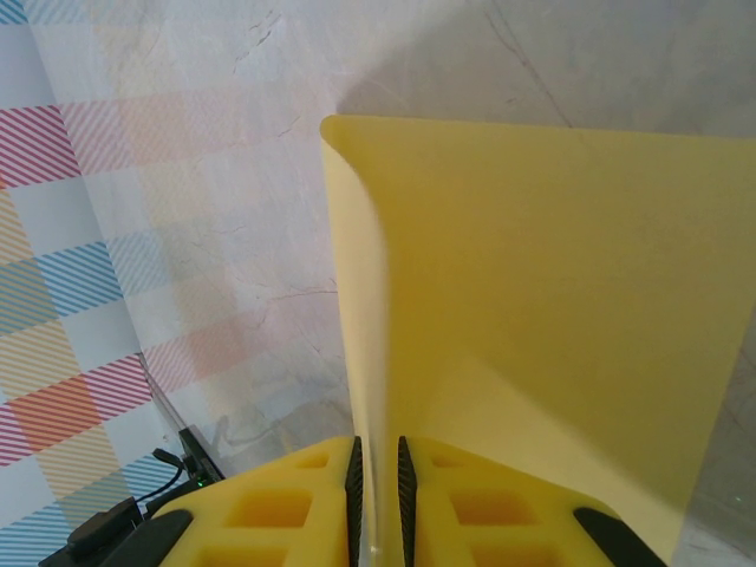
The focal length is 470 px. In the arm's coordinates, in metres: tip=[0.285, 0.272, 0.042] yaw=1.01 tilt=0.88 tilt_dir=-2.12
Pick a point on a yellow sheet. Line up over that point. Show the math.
Yellow sheet: pixel (547, 284)
Spot straight below the gripper: (482, 392)
Offset right in the picture ~ 0.012 m
Offset up in the picture ~ 0.034 m
Picture right, in the arm's axes = (cos(yaw), sin(yaw)) = (cos(1.01), sin(1.01)) = (0.532, 0.847)
Picture up, in the arm's axes = (-sin(yaw), cos(yaw)) = (-0.847, 0.532)
Move = offset right * picture right + offset up * picture up = 0.012 * (0.532, 0.847) + 0.034 * (-0.847, 0.532) = (-0.022, 0.028) m
Goal = tip + move = (0.285, 0.272) + (-0.022, 0.028) = (0.263, 0.300) m
Length of the move = sqrt((-0.022)**2 + 0.028**2) = 0.036 m
Lined up before moving (within 0.02 m)? 0.036 >= 0.02, so no
